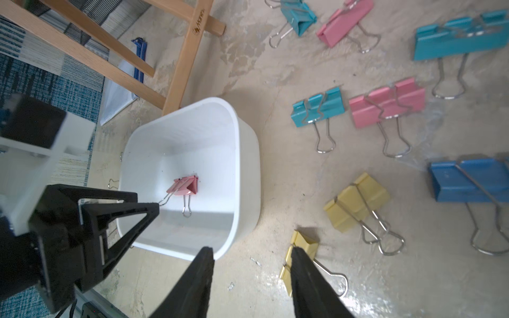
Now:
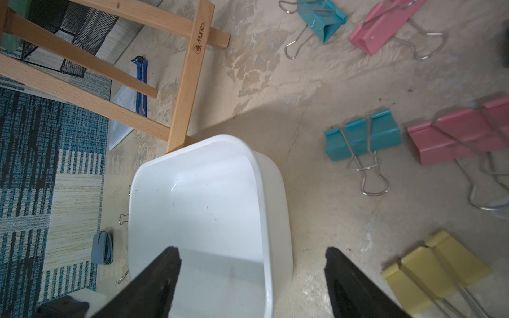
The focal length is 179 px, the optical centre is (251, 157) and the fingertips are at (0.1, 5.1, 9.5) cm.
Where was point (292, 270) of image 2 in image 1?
[259, 215]
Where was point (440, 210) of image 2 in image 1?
[365, 160]
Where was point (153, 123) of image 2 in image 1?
[151, 91]
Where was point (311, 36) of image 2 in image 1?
[290, 30]
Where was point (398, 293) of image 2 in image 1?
[333, 221]
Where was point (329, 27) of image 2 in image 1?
[303, 24]
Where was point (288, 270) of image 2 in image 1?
[255, 214]
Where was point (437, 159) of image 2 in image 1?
[365, 122]
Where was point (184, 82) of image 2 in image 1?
[182, 58]
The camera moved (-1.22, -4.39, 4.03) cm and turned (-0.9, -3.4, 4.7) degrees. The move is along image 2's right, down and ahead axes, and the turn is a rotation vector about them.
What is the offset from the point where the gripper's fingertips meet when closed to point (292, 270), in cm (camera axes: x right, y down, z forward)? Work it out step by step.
Match in image 1: (259, 215)
Lens distortion: small
Without the rotation = (259, 215) rotated by (0.9, 3.4, -4.7) degrees = (274, 211)
Parallax in y = 211 - 270 = -59 px
Pixels from centre = 211 - 157 = 54 px
Depth = (focal length · move down - pixels from centre · move ahead) / parallax = (179 · (-4.39) - 54 · 4.03) / (-59) = (-785.81 - 217.62) / (-59) = -1003.43 / (-59) = 17.0 cm
Right of the camera ≈ 3.9 cm
Down from the camera ≈ 10.0 cm
From the fingertips = (right, down, depth) - fingertips = (3.9, 10.0, 17.0) - (0.1, 5.1, 9.5) = (3.8, 4.9, 7.5) cm
If I closed now, would that point be between the fingertips? no
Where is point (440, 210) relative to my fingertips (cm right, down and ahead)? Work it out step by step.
Match in image 1: (365, 160)
Lens distortion: small
Without the rotation = (365, 160) rotated by (0.9, 3.4, -4.7) degrees = (380, 147)
Parallax in y = 147 - 210 = -63 px
Pixels from centre = 147 - 157 = -10 px
Depth = (focal length · move down - pixels from centre · move ahead) / parallax = (179 · (-4.39) - (-10) · 4.03) / (-63) = (-785.81 - (-40.3)) / (-63) = -745.51 / (-63) = 11.8 cm
Right of the camera ≈ 12.5 cm
Down from the camera ≈ 3.3 cm
From the fingertips = (right, down, depth) - fingertips = (12.5, 3.3, 11.8) - (0.1, 5.1, 9.5) = (12.4, -1.8, 2.3) cm
If I closed now, would that point be between the fingertips? no
